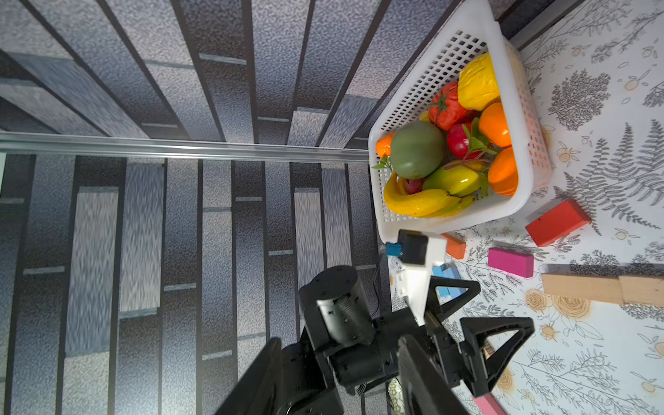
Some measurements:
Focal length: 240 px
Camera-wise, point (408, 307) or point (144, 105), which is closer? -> Point (408, 307)
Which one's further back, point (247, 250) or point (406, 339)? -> Point (247, 250)
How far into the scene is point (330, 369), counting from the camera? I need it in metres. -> 0.249 m
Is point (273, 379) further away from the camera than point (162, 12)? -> No
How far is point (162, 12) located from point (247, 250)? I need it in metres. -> 0.510 m
